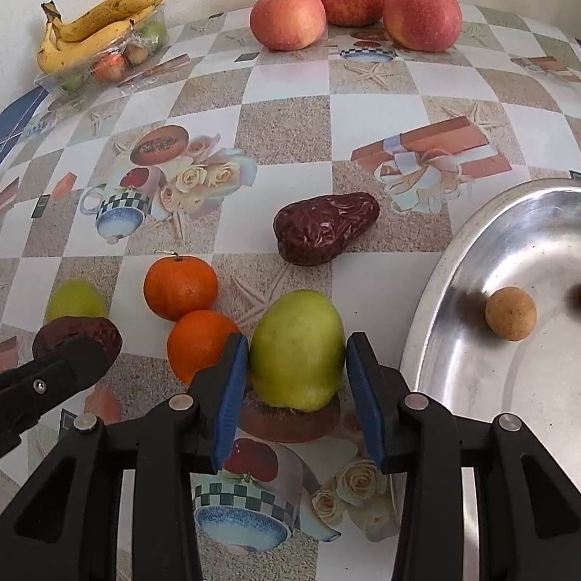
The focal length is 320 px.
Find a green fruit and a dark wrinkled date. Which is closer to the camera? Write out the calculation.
Green fruit: pixel (296, 352), depth ≈ 11.4 cm
Dark wrinkled date: pixel (314, 229), depth ≈ 14.3 cm
Comparison: 11.4 < 14.3
Answer: green fruit
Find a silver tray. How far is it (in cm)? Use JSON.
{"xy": [547, 232], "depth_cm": 13.9}
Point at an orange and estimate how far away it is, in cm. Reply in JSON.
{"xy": [197, 338], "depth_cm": 12.5}
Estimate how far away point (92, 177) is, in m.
0.227
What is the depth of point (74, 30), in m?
0.267
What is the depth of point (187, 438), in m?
0.068
